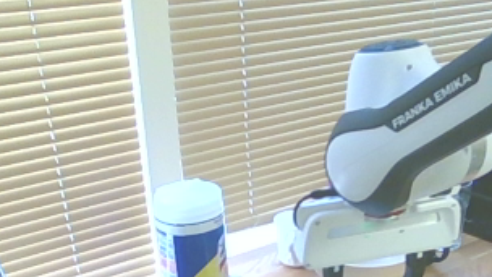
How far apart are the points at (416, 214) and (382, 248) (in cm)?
5.6
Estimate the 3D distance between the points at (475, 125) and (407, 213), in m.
0.280
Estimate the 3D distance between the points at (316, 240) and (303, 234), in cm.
1.8
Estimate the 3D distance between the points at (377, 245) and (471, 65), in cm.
32.7
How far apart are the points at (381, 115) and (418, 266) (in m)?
0.312
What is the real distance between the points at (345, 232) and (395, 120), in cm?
23.7
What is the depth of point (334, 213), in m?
0.729
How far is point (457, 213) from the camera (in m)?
0.758
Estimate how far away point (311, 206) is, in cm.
73.5
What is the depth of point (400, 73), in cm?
63.8
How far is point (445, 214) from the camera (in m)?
0.760
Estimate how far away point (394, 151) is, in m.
0.539
